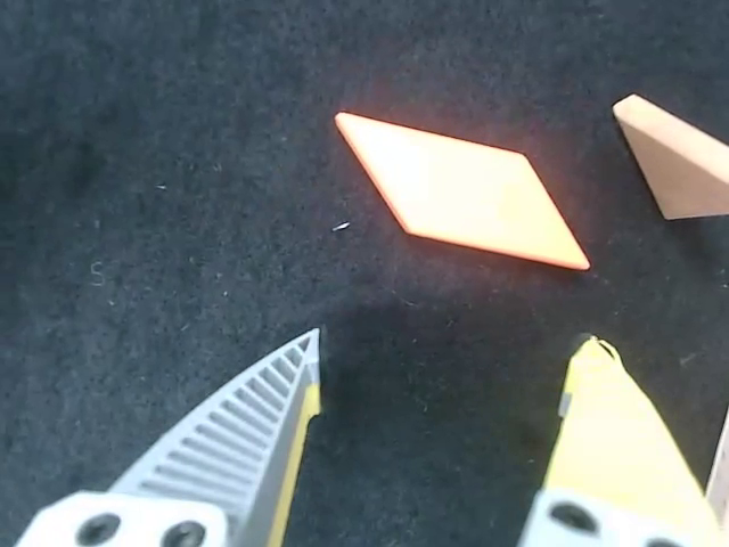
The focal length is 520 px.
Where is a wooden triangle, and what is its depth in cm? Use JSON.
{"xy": [684, 172], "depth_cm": 12.6}
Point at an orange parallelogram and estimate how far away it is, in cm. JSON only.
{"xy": [460, 192], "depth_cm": 13.4}
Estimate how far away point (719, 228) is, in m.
0.143
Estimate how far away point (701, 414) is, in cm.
14.4
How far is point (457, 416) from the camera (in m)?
0.141
